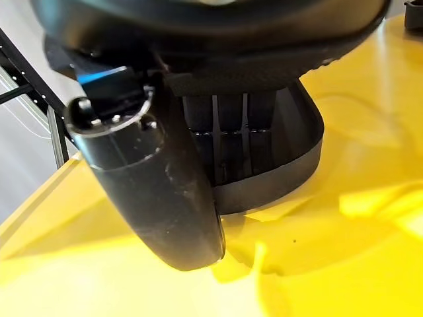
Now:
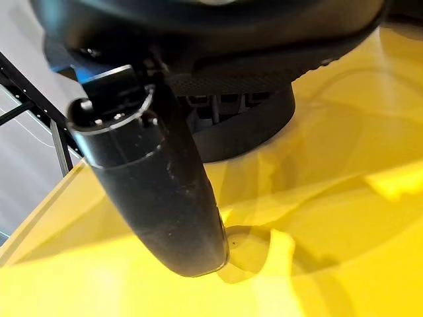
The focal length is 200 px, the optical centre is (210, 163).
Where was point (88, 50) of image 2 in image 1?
on the gripper
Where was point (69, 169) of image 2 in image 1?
[64, 160]
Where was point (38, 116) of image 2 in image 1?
[35, 102]
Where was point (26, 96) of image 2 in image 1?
[25, 79]
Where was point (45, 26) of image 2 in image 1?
on the gripper
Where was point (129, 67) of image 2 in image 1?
on the gripper
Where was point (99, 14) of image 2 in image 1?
on the gripper
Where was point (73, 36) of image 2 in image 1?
on the gripper
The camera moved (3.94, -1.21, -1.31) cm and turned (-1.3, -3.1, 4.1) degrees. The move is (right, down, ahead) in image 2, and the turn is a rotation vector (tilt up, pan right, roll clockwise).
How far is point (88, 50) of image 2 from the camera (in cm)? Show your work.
In image 1: it moves with the camera, so can't triangulate
Depth ≈ 4.9 cm
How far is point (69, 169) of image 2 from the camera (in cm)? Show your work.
In image 1: (64, 160)
Lens distortion: small
Corrected for the turn = (64, 160) rotated by (1.3, 3.1, -4.1) degrees = (80, 165)
Disparity in x = 80 - 69 = 11 px
Pixels from centre = 80 - 210 = -130 px
Depth = (focal length * move right - pixels from centre * move ahead) / disparity = (200 * 3.94 - (-130) * (-1.31)) / 11 = (788 - 170.3) / 11 = 617.7 / 11 = 56.2 cm
